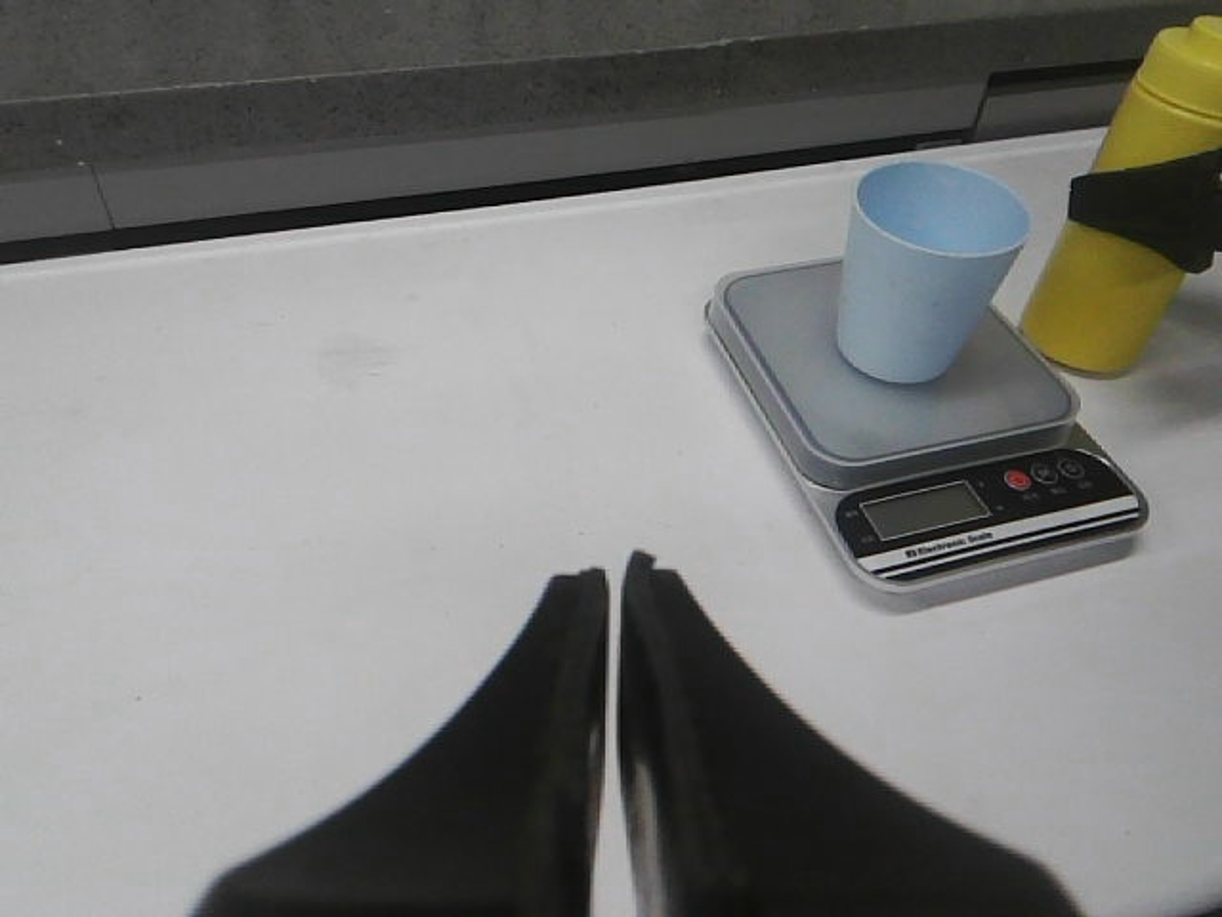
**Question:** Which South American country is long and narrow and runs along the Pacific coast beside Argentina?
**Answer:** Chile

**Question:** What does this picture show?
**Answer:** A light blue cup sits on an electronic scale on a white table, with a yellow bottle held by a black gripper at the right and another black gripper's closed jaws in the foreground.

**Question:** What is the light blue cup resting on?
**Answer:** An electronic scale

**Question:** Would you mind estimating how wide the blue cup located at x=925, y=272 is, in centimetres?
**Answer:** about 6.5cm

